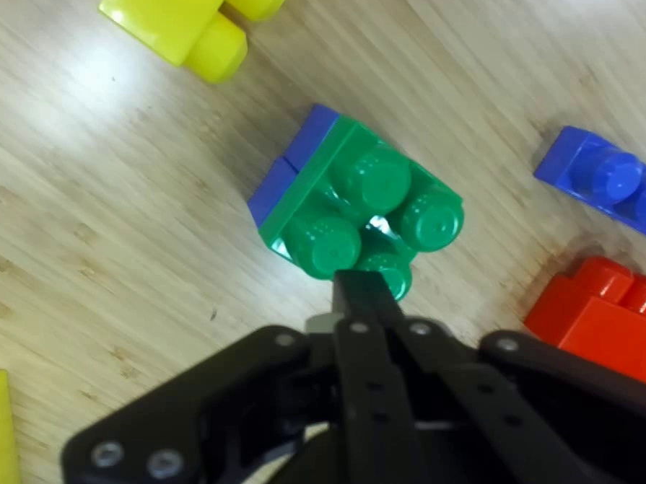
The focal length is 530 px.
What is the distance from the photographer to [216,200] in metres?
0.271

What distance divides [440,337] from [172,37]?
156mm

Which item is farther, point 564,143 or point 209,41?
point 564,143

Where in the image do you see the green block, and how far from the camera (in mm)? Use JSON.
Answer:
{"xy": [360, 198], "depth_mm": 202}

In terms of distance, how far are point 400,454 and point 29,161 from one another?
0.231m

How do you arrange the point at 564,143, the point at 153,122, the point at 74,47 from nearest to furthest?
1. the point at 74,47
2. the point at 153,122
3. the point at 564,143

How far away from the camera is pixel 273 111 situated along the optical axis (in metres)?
0.260

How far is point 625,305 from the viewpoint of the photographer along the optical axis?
329 mm

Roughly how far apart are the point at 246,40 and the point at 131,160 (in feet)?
0.267

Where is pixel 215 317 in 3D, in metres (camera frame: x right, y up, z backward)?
(-0.062, -0.043, -0.299)

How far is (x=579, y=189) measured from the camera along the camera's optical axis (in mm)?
291

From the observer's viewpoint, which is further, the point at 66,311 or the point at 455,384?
the point at 66,311

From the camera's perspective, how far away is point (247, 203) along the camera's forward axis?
0.275 meters

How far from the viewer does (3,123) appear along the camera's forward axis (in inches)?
9.09

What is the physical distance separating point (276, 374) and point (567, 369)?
6.1 centimetres

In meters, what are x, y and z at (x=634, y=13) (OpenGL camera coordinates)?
(0.155, 0.115, -0.285)

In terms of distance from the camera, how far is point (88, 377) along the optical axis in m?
0.294

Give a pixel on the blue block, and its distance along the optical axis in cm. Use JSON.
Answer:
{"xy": [285, 167], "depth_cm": 25.1}

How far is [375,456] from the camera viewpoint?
0.257 feet
